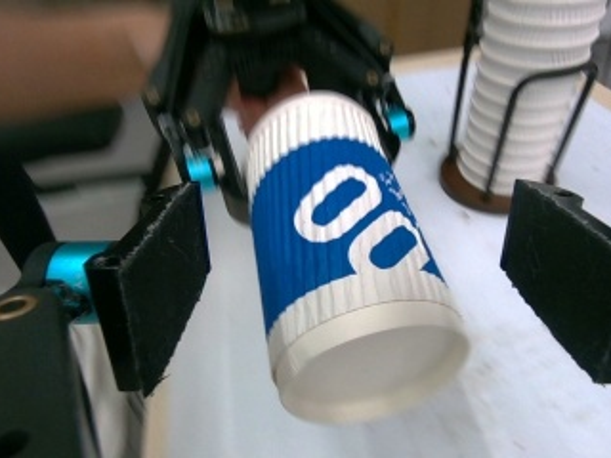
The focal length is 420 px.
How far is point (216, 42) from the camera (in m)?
0.19
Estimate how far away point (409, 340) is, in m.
0.10
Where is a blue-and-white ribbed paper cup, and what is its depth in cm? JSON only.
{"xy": [369, 344], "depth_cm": 10.0}
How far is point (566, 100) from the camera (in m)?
0.31
